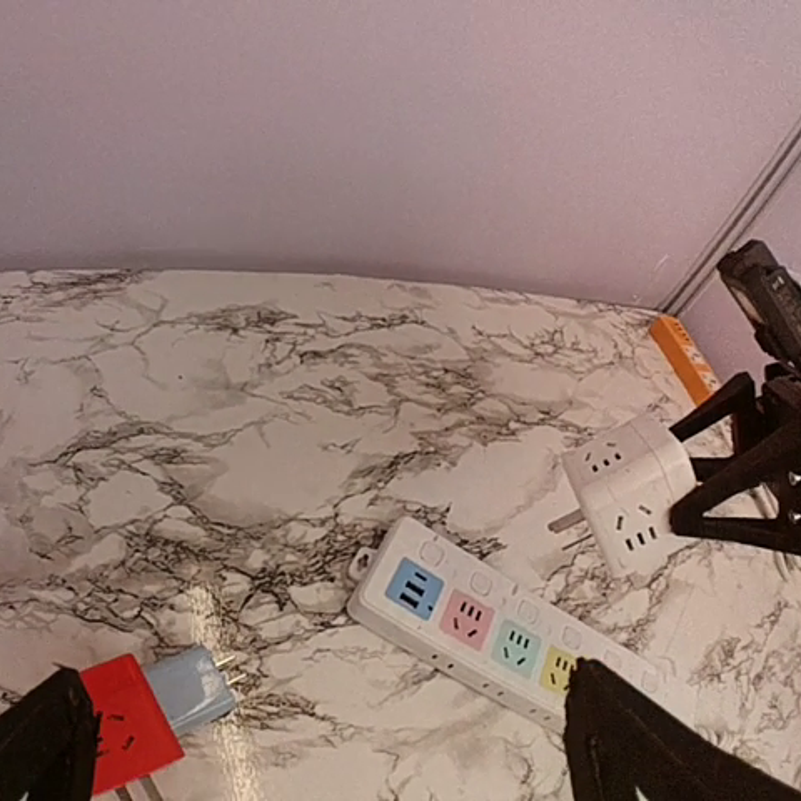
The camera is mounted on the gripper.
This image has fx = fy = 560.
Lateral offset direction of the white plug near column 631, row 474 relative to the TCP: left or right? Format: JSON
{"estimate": "right"}
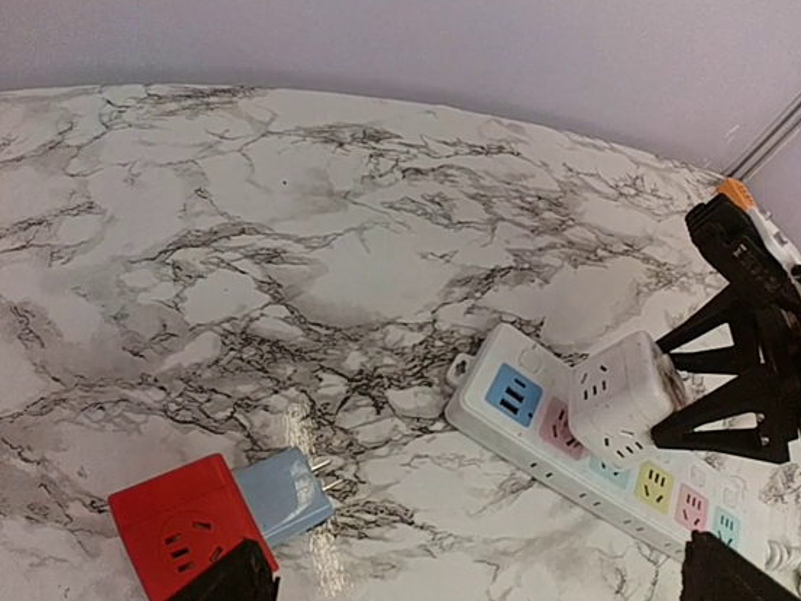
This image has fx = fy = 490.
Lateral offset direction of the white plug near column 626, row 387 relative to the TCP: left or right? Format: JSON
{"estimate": "right"}
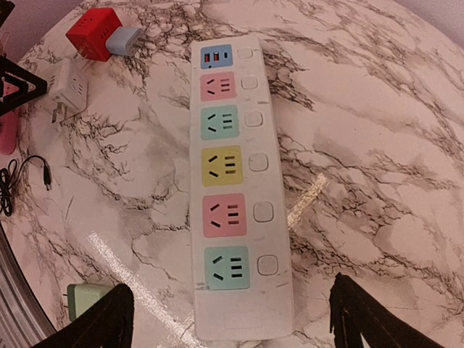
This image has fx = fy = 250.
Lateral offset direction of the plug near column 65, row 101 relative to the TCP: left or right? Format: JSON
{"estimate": "left"}
